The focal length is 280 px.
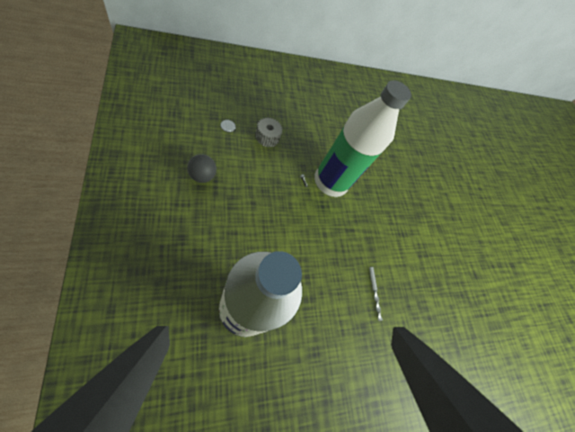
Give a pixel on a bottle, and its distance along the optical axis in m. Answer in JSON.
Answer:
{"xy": [250, 299], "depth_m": 0.210}

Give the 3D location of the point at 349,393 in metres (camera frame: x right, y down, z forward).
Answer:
(0.077, 0.218, 0.346)

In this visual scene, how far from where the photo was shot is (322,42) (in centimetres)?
58.5

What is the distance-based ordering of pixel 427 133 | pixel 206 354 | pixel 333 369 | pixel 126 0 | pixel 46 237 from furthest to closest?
pixel 46 237, pixel 427 133, pixel 126 0, pixel 333 369, pixel 206 354

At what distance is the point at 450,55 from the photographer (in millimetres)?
648

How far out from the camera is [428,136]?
0.59 metres

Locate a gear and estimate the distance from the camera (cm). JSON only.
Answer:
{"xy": [268, 132], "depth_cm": 45.4}

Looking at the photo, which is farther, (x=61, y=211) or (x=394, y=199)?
(x=61, y=211)

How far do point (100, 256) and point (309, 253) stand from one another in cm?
26.7

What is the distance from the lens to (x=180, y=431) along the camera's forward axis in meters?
0.29

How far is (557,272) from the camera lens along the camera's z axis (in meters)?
0.52

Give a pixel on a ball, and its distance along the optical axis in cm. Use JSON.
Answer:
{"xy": [201, 168], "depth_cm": 38.2}

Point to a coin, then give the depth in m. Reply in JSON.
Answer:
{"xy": [227, 126], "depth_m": 0.466}

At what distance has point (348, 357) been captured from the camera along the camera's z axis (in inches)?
14.30

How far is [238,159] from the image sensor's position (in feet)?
1.47

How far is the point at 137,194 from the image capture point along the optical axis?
0.38 metres

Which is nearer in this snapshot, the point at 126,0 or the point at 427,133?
the point at 126,0

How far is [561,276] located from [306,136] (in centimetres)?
53.7

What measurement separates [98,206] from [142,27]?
0.37m

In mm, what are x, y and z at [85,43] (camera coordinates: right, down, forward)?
(-1027, -876, 1435)

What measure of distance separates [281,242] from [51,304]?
3.239 feet
